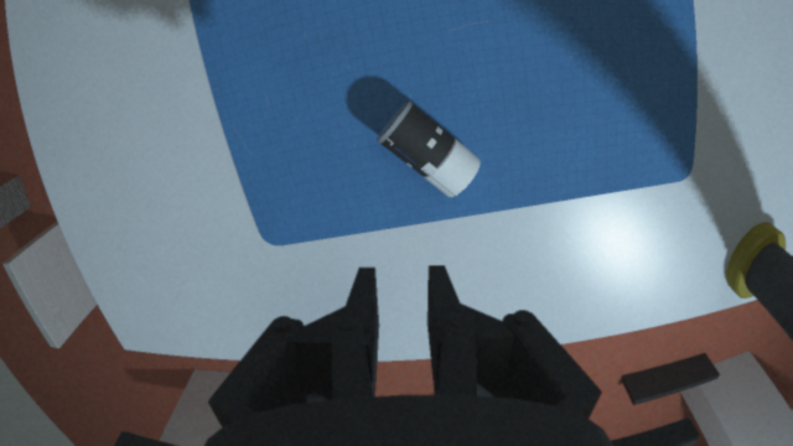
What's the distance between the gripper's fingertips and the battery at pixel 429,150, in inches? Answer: 5 inches
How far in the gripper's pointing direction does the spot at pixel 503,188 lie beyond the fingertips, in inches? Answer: 6 inches
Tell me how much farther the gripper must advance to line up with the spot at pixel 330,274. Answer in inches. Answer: 7 inches
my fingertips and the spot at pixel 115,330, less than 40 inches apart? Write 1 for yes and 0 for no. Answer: 1
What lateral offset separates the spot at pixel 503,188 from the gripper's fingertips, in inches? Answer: Right by 3 inches
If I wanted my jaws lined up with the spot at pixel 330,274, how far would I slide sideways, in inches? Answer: Left by 2 inches
